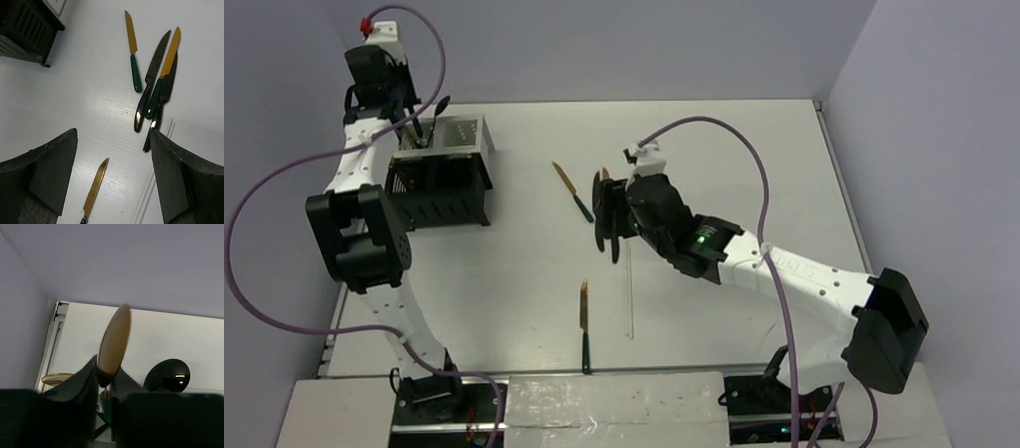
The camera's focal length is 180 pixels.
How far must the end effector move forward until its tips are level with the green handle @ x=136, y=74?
20.3 centimetres.
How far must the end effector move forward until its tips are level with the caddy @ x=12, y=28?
24.0 centimetres.
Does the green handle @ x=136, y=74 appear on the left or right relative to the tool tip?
Right.
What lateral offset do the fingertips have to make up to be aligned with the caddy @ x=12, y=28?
18.9 centimetres left.
